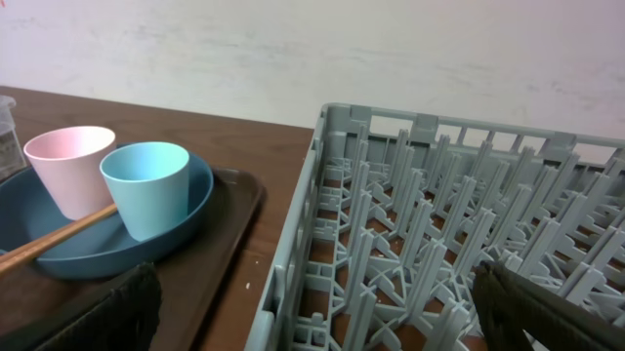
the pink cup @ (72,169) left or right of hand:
left
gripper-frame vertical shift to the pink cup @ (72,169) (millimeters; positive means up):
-46
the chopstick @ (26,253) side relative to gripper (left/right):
left
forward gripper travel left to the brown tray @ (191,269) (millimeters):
165
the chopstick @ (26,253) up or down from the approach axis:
down
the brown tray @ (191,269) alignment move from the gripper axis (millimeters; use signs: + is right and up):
[-114, -138]
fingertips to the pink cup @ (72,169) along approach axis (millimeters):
194
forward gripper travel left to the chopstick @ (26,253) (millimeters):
111
